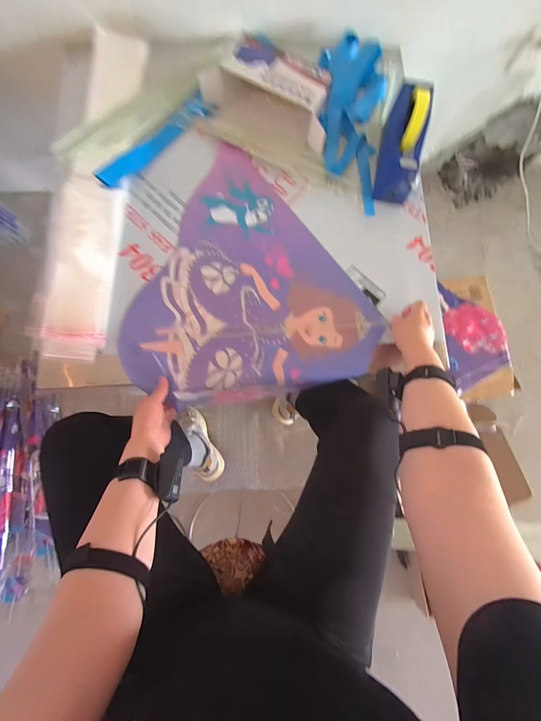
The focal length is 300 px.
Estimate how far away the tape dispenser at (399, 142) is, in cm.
60.0
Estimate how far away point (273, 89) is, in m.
0.589
